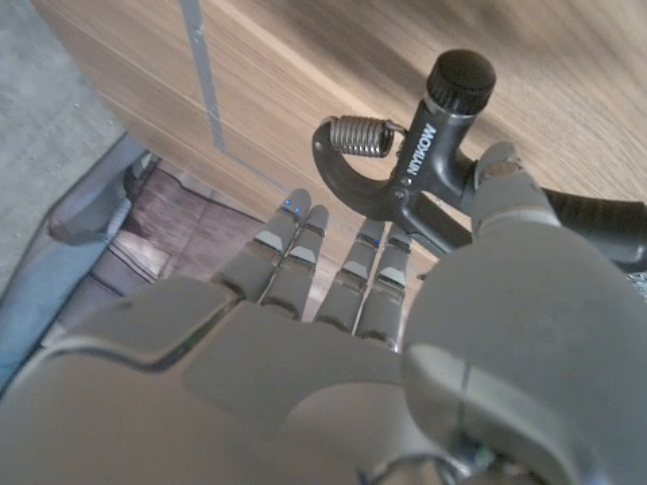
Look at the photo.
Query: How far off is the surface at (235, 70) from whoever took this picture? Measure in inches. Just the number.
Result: 11.5
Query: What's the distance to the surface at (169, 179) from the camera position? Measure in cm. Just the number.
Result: 70.1
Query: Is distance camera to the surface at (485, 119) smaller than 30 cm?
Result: Yes
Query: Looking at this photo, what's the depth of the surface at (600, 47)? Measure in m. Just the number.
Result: 0.134
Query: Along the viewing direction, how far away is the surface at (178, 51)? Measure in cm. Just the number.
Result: 31.2
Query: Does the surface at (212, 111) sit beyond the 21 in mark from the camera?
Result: No
